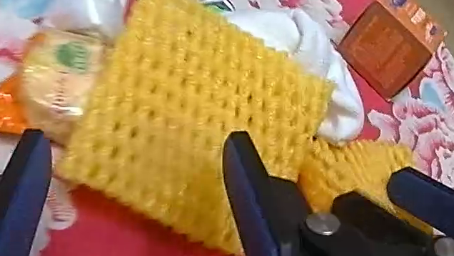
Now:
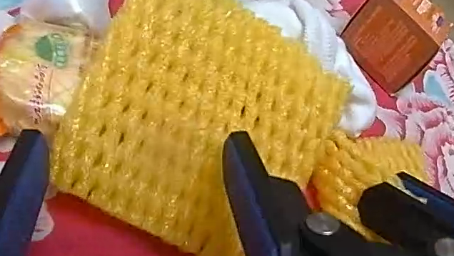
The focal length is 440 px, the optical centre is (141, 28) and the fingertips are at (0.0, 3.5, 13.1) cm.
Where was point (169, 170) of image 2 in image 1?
[176, 163]
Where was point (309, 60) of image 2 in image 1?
[291, 66]
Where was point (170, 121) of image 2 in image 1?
[174, 119]
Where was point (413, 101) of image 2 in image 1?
[409, 107]
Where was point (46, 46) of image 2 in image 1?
[67, 53]
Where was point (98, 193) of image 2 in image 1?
[115, 183]
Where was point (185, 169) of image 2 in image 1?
[195, 163]
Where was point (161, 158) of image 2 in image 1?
[168, 152]
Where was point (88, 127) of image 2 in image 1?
[103, 126]
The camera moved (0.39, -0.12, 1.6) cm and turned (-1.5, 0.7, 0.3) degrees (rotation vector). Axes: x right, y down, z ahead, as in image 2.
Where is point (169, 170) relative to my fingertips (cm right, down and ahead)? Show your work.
Match in image 1: (176, 163)
Lens distortion: small
Corrected for the turn = (176, 163) rotated by (1.5, -0.7, -0.3) degrees = (171, 150)
Disparity in y = 150 - 170 = -20 px
Pixels from centre = 150 - 28 = 122 px
Depth = (focal length · move down - pixels from centre · move ahead) / disparity = (440 · (-0.12) - 122 · 1.6) / (-20) = (-52.8 - 195.2) / (-20) = -248 / (-20) = 12.4 cm
Right of the camera ≈ 0.8 cm
Down from the camera ≈ 4.2 cm
From the fingertips = (right, down, depth) - fingertips = (0.8, 4.2, 12.4) - (0.0, 3.5, 13.1) = (0.8, 0.7, -0.7) cm
Between the fingers? yes
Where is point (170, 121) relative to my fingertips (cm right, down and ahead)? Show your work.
Match in image 1: (174, 119)
Lens distortion: small
Corrected for the turn = (174, 119) rotated by (1.5, -0.7, -0.3) degrees = (169, 107)
Disparity in y = 107 - 121 = -14 px
Pixels from centre = 107 - 28 = 79 px
Depth = (focal length · move down - pixels from centre · move ahead) / disparity = (440 · (-0.12) - 79 · 1.6) / (-14) = (-52.8 - 126.4) / (-14) = -179.2 / (-14) = 12.8 cm
Right of the camera = (x - centre x) · depth / focal length = (170 - 141) · 12.8 / 440 = 0.8 cm
Down from the camera = (y - centre y) · depth / focal length = (121 - 28) · 12.8 / 440 = 2.7 cm
From the fingertips = (right, down, depth) - fingertips = (0.8, 2.7, 12.8) - (0.0, 3.5, 13.1) = (0.8, -0.8, -0.3) cm
Between the fingers? yes
